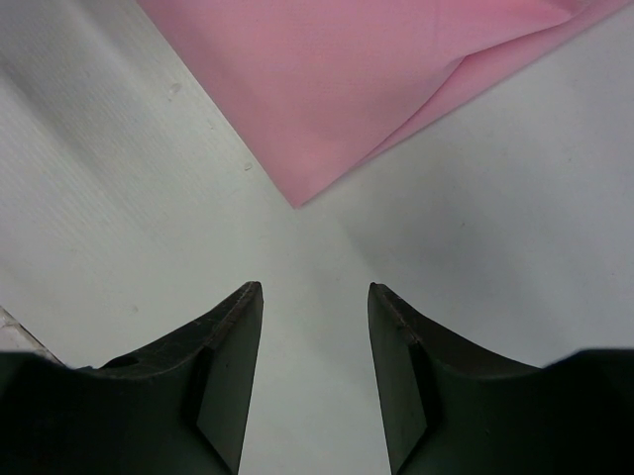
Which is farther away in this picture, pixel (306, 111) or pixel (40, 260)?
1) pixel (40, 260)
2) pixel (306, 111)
1
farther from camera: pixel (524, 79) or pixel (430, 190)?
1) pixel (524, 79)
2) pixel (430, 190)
2
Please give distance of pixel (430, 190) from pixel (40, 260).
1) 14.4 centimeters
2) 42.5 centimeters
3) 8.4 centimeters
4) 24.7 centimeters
4
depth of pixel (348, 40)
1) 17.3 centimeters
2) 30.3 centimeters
1
